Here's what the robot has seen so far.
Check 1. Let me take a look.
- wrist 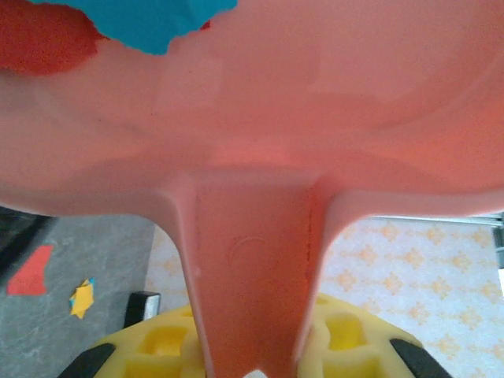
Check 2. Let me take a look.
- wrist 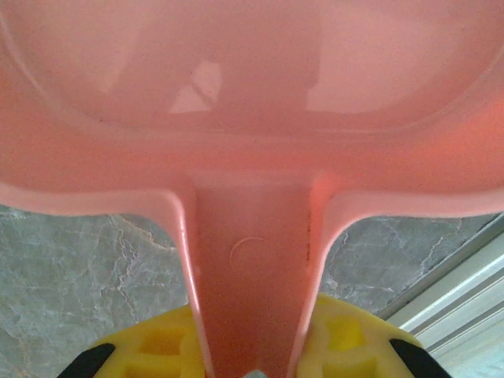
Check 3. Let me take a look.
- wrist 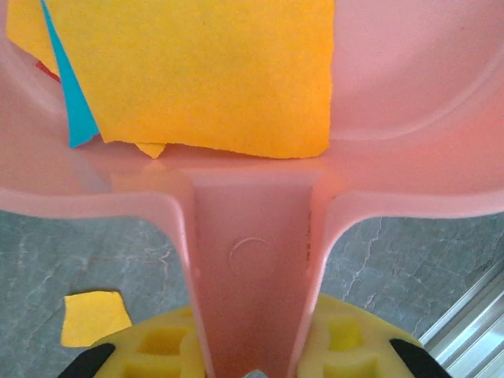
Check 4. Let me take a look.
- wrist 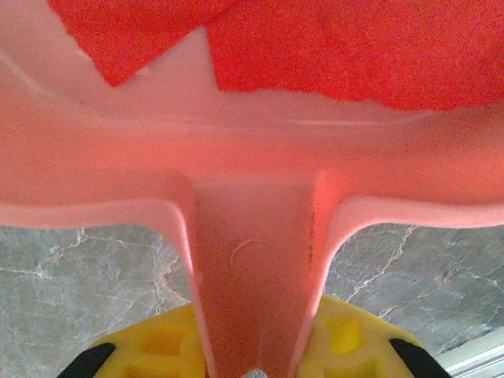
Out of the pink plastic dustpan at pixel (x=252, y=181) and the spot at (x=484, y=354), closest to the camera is the pink plastic dustpan at pixel (x=252, y=181).
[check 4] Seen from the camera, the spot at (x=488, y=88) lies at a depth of 6.6 cm.
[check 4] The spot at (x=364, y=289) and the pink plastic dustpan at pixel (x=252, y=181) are 9.8 cm apart.
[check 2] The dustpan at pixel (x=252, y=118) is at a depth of 8.0 cm.
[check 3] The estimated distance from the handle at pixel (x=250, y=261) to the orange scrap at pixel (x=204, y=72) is 4.1 cm.
